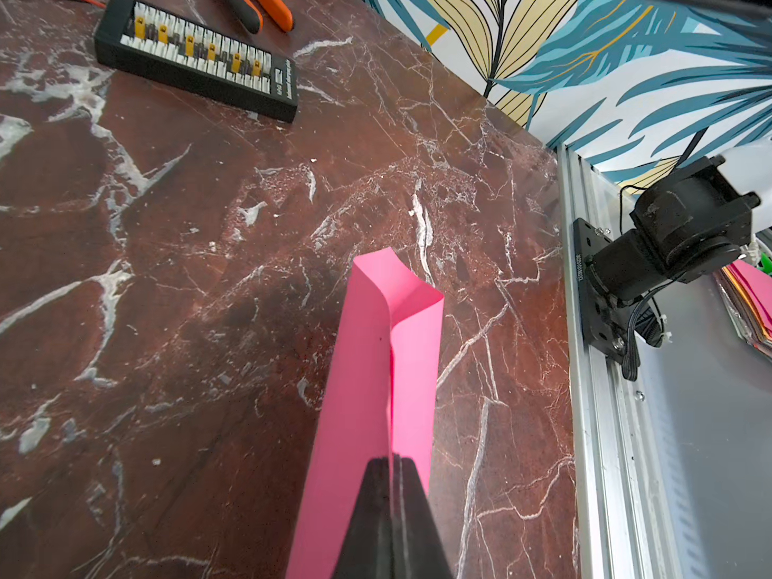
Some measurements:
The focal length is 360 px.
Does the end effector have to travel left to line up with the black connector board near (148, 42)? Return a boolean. True
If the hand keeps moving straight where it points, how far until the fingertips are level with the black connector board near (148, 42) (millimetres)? 249 mm.
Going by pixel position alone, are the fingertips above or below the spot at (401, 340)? Below.
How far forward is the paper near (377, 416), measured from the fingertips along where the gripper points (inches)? 0.5 in.
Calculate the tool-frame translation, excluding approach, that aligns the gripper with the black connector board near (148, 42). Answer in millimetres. Left by 181 mm; up by 111 mm.
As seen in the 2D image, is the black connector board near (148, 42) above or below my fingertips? Above.
